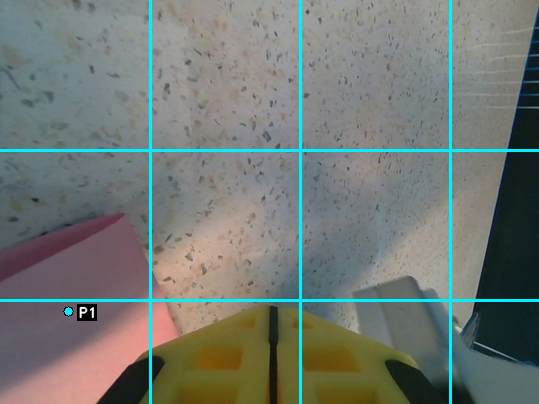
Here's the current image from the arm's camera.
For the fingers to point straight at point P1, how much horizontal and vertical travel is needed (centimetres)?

left 5.7 cm; up 0.5 cm

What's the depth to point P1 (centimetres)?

8.9 cm

